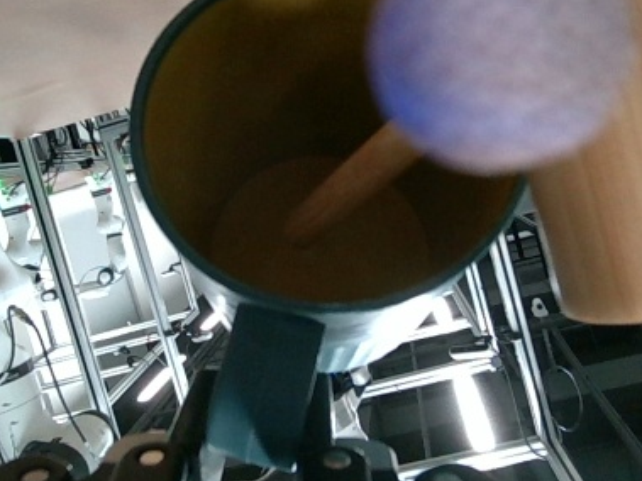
[request] Which has the larger depth value, the spot at pixel (432, 278) or the spot at pixel (49, 48)? Answer in a sentence.
[reply] The spot at pixel (49, 48) lies farther out.
[request] Compared with the cup near (246, 161), is the spot at pixel (373, 182) closer to the camera? Yes or no?
[reply] yes
